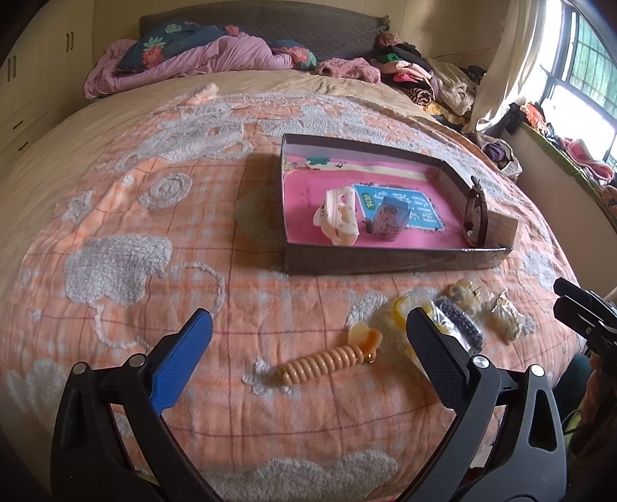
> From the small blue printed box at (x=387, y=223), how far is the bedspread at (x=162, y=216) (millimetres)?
255 millimeters
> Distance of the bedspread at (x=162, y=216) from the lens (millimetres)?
239 millimeters
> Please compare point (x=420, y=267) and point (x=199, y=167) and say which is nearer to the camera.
Point (x=420, y=267)
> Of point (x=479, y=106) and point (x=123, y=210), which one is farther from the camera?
Point (x=479, y=106)
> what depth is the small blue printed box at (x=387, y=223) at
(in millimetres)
241 millimeters
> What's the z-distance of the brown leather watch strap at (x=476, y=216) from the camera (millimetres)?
275 millimeters
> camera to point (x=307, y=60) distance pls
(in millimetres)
1153 millimeters
